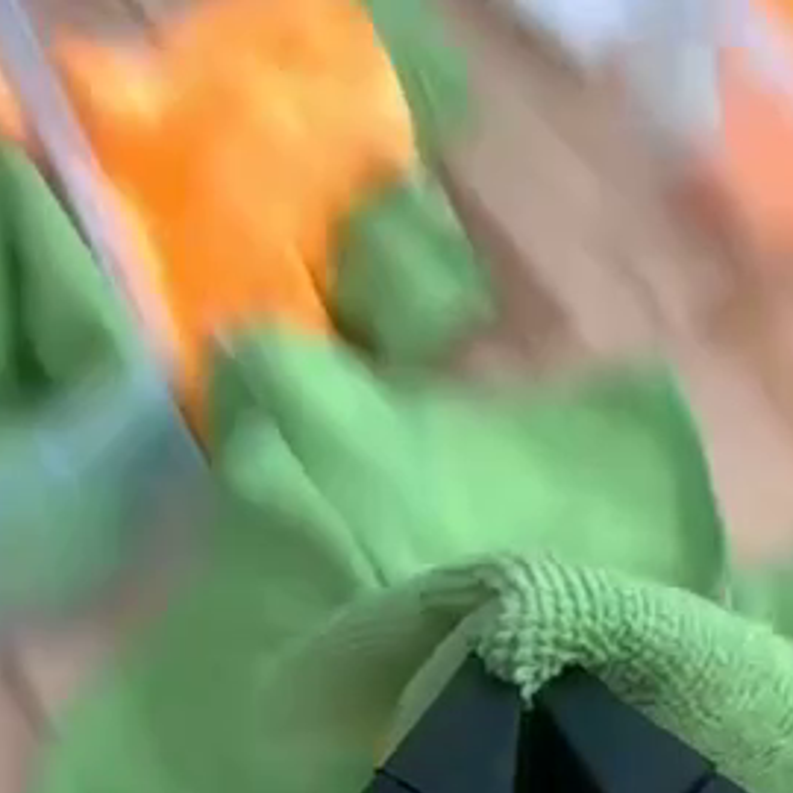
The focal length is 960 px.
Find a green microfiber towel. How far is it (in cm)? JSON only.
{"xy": [409, 289], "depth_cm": 43.6}
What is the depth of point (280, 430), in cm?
39.0
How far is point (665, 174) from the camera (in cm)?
49.8
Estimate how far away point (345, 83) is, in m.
0.483
